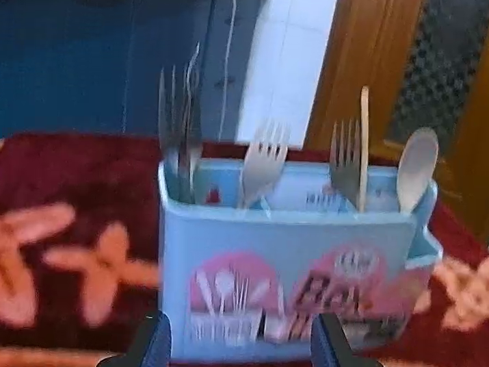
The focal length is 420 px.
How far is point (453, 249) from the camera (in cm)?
42.2
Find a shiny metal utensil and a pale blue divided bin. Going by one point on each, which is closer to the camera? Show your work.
Shiny metal utensil: at (262, 166), depth ≈ 26.2 cm
Pale blue divided bin: at (247, 280), depth ≈ 23.1 cm
Depths: 23.1 < 26.2
Closer: pale blue divided bin
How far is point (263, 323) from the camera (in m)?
0.250
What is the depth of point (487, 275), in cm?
39.6
